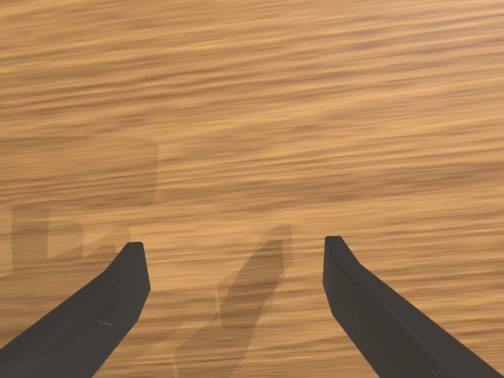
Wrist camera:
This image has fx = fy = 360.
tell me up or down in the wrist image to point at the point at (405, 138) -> Up
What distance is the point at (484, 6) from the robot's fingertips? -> ~5.0 inches
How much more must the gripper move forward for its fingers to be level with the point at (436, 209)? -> ~1.1 inches
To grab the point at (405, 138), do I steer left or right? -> Right
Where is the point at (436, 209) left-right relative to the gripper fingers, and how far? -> 3.3 inches to the right
